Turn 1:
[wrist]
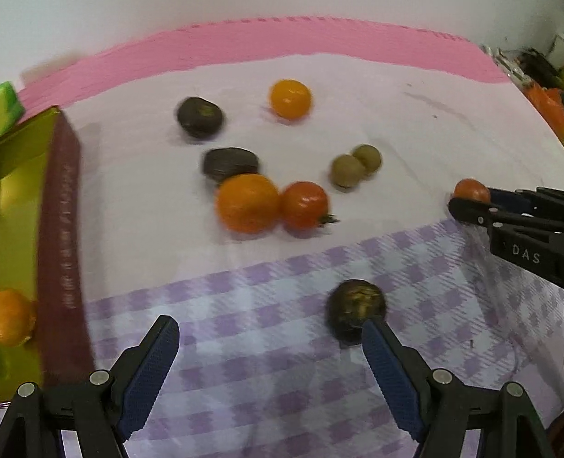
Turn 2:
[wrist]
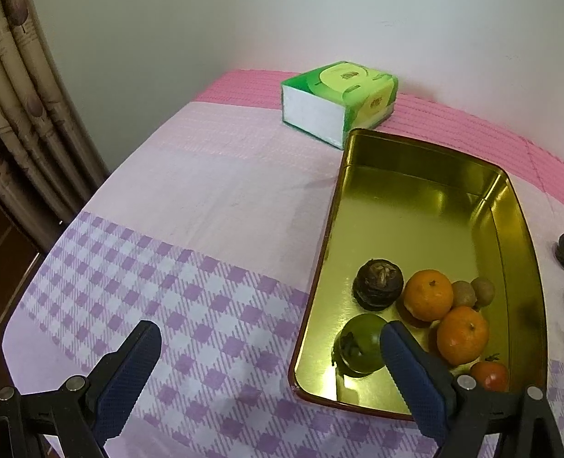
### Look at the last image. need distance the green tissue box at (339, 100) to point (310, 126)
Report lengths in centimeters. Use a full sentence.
As the crow flies, the green tissue box at (339, 100) to point (310, 126) is 5.9 centimetres.

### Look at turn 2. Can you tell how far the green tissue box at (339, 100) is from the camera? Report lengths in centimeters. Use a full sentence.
The camera is separated from the green tissue box at (339, 100) by 27.1 centimetres.

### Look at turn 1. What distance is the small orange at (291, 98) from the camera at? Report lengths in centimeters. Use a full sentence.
The distance from the camera to the small orange at (291, 98) is 21.7 centimetres.

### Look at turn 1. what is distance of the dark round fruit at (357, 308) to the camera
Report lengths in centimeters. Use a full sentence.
Judging by eye, the dark round fruit at (357, 308) is 14.2 centimetres from the camera.

